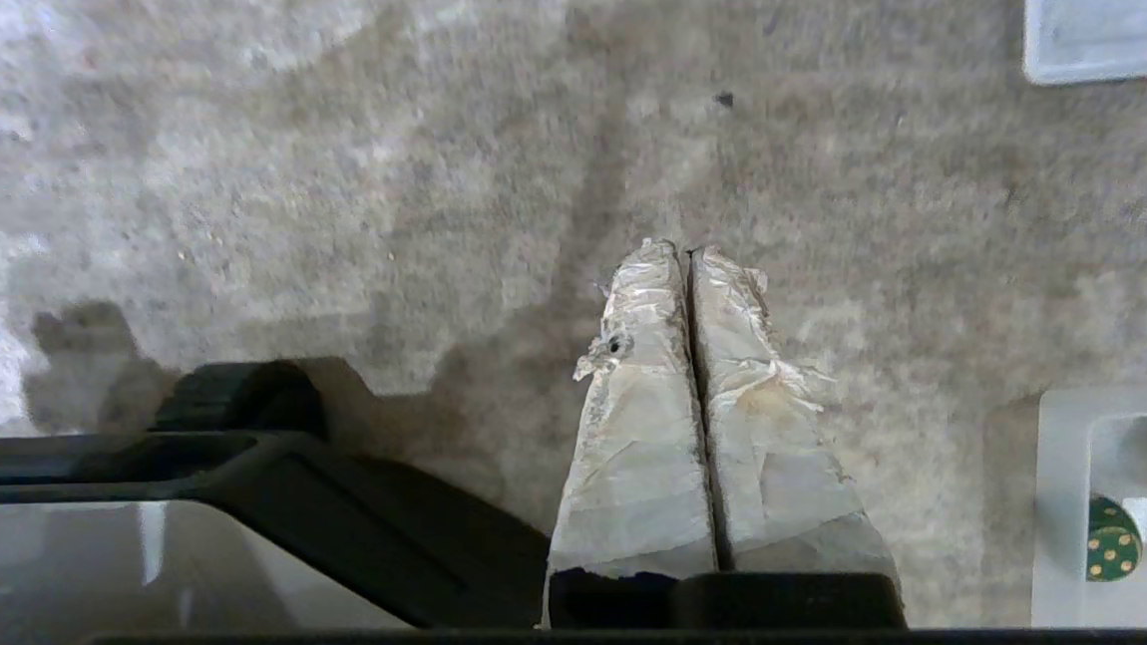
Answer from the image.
The dark green die at (1113, 538), length end to end?
Answer:
Looks like 2.3 inches.
How far should the jaws open to grab the dark green die at (1113, 538)?
Answer:
Around 1.5 inches, I'd say.
